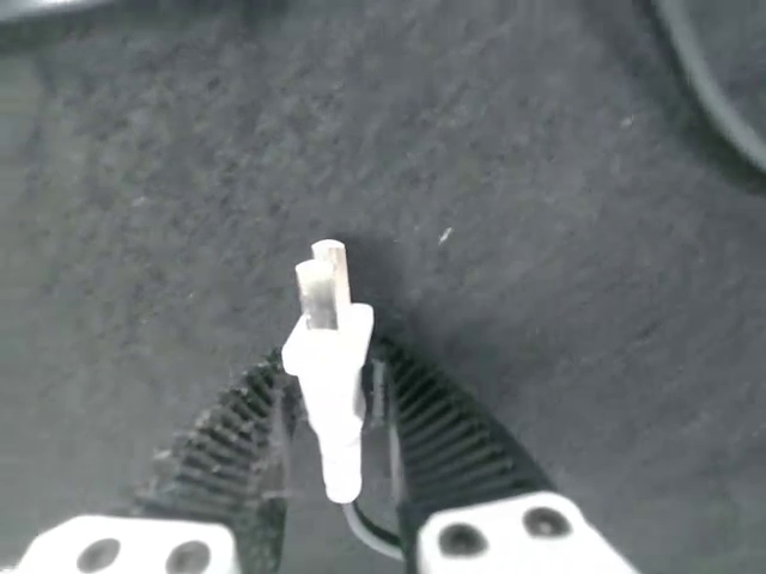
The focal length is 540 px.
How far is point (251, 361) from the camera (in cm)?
12.2
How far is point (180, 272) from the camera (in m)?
0.12
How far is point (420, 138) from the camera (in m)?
0.10
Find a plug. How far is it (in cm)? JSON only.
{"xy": [326, 341], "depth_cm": 10.7}
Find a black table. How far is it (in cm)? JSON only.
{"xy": [575, 179], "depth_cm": 10.8}
